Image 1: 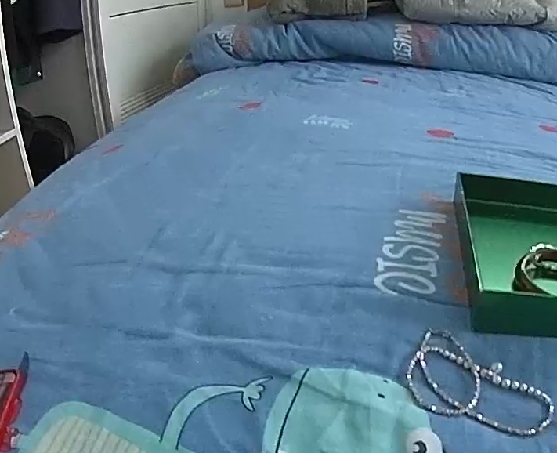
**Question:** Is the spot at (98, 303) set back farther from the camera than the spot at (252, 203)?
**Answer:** No

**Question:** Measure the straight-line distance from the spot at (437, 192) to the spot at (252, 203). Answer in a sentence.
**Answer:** The vector from the spot at (437, 192) to the spot at (252, 203) has a length of 0.201 m.

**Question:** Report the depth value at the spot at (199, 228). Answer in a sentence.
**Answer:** The distance between the lens and the spot at (199, 228) is 0.481 m.

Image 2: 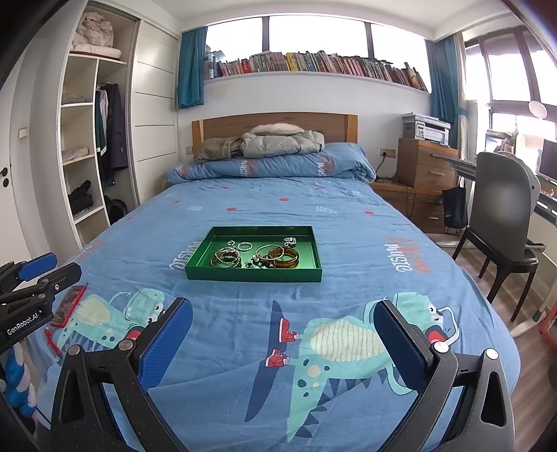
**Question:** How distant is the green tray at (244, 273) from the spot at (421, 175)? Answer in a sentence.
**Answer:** In the real scene, the spot at (421, 175) and the green tray at (244, 273) are separated by 1.761 m, point to point.

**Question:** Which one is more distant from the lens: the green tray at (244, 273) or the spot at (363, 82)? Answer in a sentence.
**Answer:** Measured from the camera, the farther of the green tray at (244, 273) and the spot at (363, 82) is the spot at (363, 82).

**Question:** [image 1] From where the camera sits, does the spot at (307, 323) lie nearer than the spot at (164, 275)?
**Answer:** Yes

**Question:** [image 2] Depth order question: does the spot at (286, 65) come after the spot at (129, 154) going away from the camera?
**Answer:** Yes

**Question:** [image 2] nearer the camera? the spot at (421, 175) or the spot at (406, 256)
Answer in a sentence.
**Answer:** Of the two, the spot at (421, 175) and the spot at (406, 256), the one nearest the camera is the spot at (406, 256).

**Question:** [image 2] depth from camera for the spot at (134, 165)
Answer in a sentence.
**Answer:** From the lens, the spot at (134, 165) is about 1.307 m away.

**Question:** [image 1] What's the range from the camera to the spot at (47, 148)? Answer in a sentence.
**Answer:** The spot at (47, 148) sits 1.421 m from the camera.

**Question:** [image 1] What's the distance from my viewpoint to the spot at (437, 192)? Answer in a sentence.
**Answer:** Along the camera's viewing axis, the spot at (437, 192) is 0.510 m out.

